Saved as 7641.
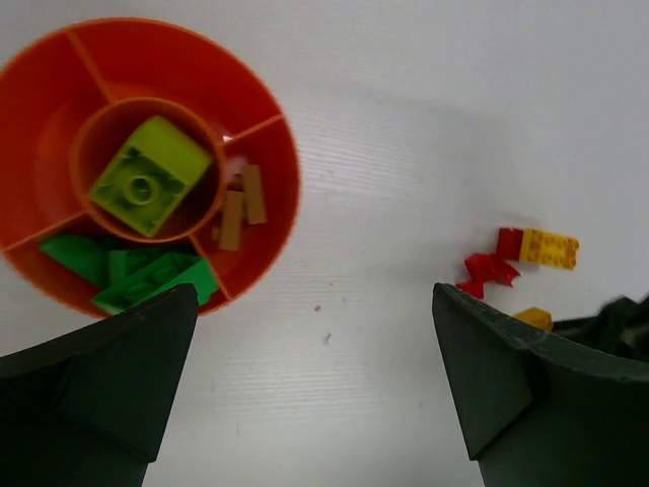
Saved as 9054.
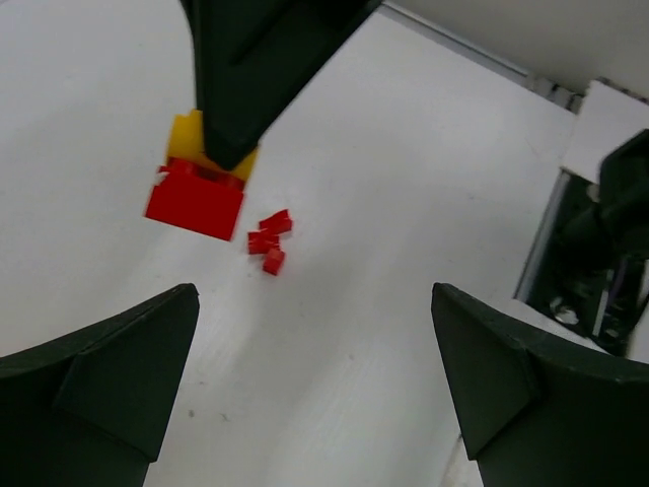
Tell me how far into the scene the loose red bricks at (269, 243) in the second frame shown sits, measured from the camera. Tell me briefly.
About 0.387 m.
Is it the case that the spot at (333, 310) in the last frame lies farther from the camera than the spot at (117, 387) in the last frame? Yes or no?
Yes
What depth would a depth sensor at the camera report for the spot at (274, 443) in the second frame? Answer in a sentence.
It's about 0.323 m away.
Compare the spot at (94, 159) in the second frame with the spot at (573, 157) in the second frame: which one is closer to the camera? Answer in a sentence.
The spot at (94, 159) in the second frame is nearer the lens.
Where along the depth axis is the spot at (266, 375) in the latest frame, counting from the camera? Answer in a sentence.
The camera is 0.344 m from the spot at (266, 375) in the latest frame.
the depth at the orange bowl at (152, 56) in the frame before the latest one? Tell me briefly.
Maybe 0.209 m.
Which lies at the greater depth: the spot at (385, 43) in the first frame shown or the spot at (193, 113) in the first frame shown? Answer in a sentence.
The spot at (385, 43) in the first frame shown is further away.
